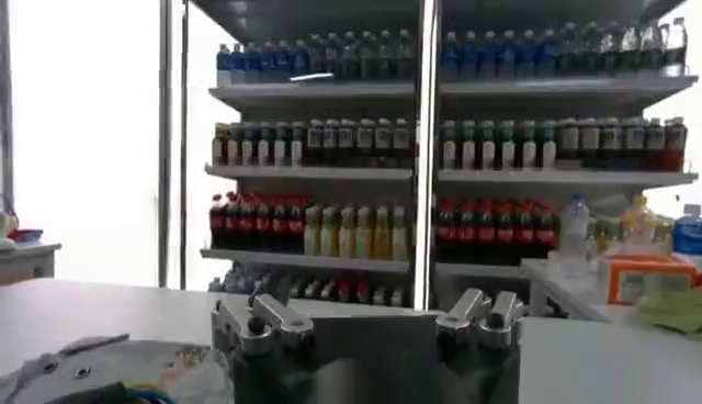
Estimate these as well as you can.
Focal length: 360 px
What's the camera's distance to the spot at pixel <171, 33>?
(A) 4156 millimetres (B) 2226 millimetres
B
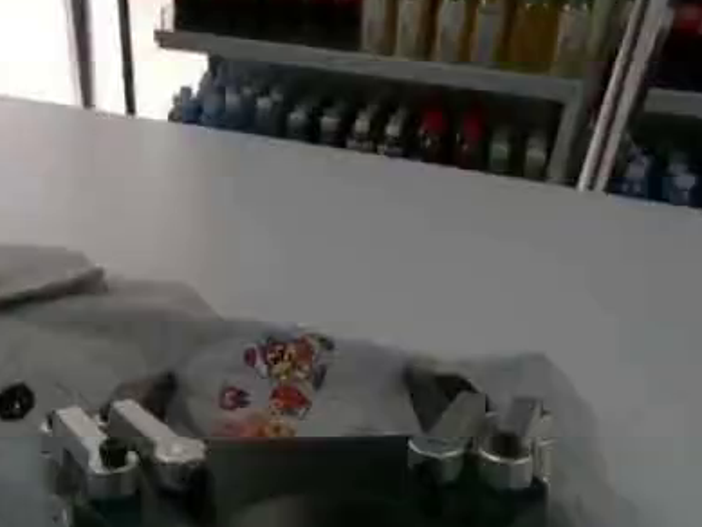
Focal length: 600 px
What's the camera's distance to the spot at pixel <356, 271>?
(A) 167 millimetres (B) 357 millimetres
B
